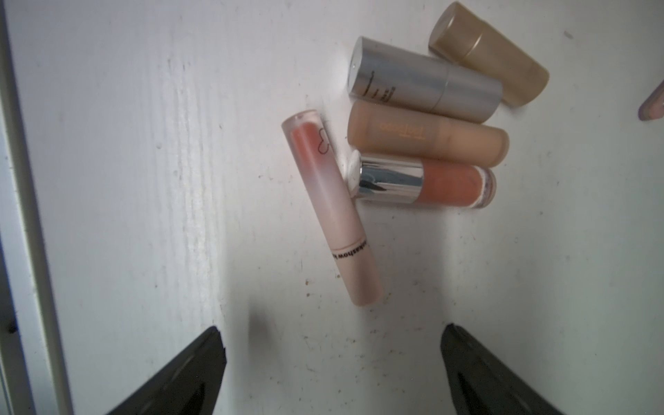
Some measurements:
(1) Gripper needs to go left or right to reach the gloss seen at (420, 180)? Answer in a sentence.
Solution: The lateral correction needed for the gloss seen at (420, 180) is to the right.
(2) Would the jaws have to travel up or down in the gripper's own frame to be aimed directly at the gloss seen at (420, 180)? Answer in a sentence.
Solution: In the gripper's frame, the vertical direction toward the gloss seen at (420, 180) is up.
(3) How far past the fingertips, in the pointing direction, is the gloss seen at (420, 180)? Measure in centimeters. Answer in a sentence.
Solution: Ignoring sideways offset, the gloss seen at (420, 180) is ahead of the fingertips along the approach axis by 4.3 cm.
